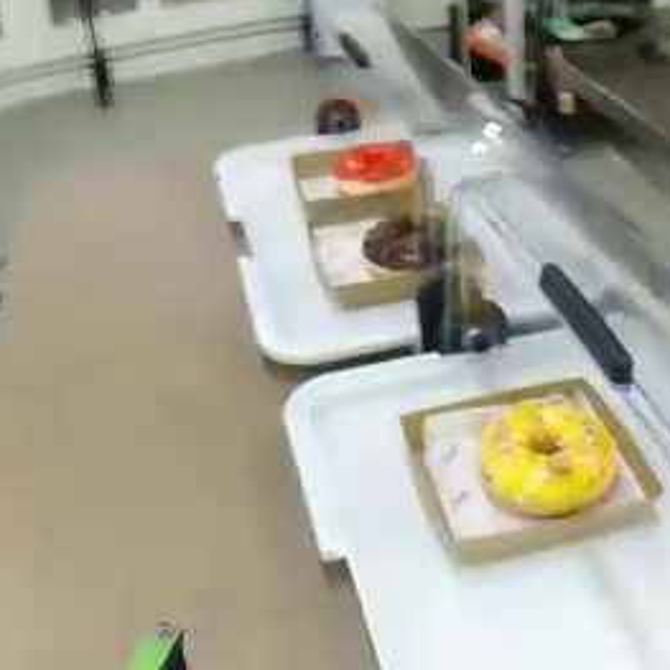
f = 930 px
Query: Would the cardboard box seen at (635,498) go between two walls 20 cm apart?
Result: Yes
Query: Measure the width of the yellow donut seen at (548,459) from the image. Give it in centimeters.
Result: 8.9 cm
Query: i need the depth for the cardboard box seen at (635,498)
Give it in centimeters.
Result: 58.9 cm
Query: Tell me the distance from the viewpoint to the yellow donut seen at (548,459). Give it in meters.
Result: 0.597 m
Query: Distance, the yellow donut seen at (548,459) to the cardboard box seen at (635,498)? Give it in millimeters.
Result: 62 mm
